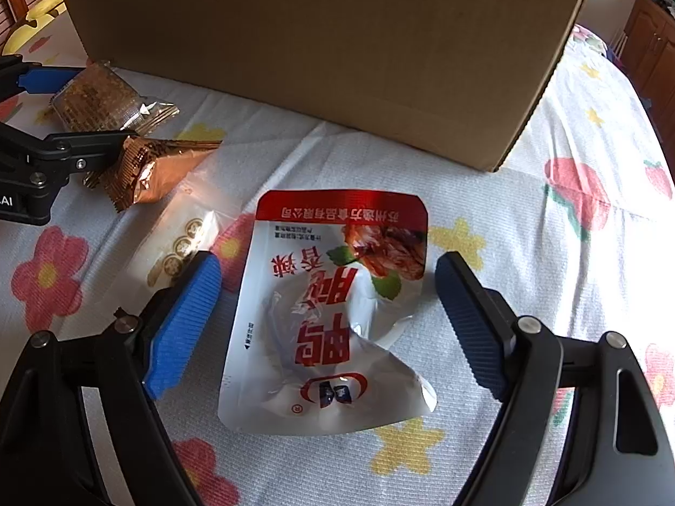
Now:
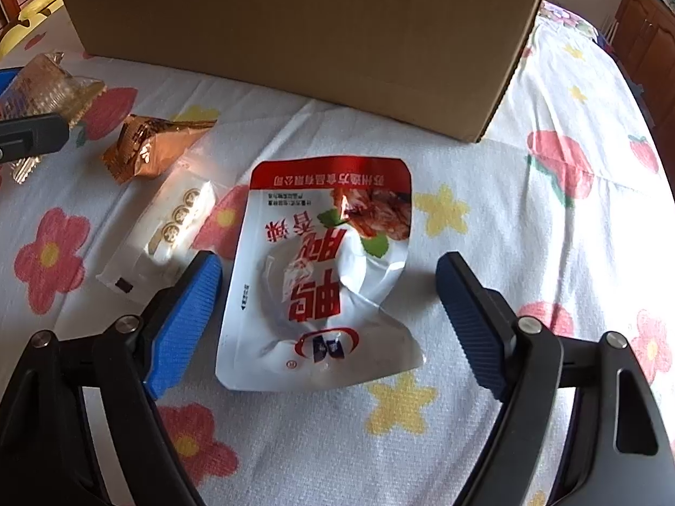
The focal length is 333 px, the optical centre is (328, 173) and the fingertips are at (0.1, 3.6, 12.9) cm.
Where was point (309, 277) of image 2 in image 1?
[317, 320]
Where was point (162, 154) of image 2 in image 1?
[163, 178]
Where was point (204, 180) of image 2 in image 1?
[207, 209]
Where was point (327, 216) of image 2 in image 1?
[338, 253]
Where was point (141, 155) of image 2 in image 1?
[141, 181]
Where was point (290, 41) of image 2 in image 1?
[303, 60]
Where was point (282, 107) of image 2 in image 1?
[292, 129]
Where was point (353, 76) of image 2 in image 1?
[368, 100]
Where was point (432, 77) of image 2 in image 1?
[454, 104]
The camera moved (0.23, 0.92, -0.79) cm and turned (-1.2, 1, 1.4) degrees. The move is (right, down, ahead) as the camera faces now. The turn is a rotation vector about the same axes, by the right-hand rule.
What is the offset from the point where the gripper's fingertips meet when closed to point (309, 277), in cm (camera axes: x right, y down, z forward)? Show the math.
Match in image 1: (317, 320)
Lens distortion: too large to triangulate
Depth by eye: about 9.7 cm
Right of the camera: about -0.6 cm
Down from the camera: about 3.2 cm
Offset = (right, down, depth) - fingertips = (-0.6, 3.2, 9.7) - (0.1, 3.6, 12.9) = (-0.7, -0.4, -3.2) cm
Would closing now pinch that exact spot? maybe
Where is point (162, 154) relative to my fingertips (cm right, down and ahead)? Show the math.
Match in image 1: (163, 178)
Lens distortion: too large to triangulate
Depth by eye: about 12.5 cm
Right of the camera: about -6.8 cm
Down from the camera: about -0.8 cm
Offset = (right, down, depth) - fingertips = (-6.8, -0.8, 12.5) - (0.1, 3.6, 12.9) = (-6.9, -4.4, -0.4) cm
Would closing now pinch that exact spot? no
